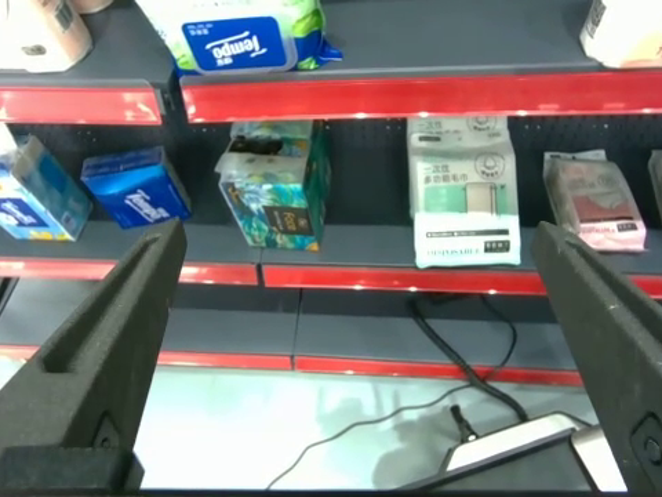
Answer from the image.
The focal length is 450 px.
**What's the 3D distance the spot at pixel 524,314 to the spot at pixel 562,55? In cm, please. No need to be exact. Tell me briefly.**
approx 77 cm

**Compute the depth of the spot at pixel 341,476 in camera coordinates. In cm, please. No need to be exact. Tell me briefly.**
Looks like 110 cm.

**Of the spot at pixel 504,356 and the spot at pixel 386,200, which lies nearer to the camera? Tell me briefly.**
Should be the spot at pixel 386,200.

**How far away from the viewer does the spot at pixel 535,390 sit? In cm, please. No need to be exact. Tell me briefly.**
112 cm from the camera.

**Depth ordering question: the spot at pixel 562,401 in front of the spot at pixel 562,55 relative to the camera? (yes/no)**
No

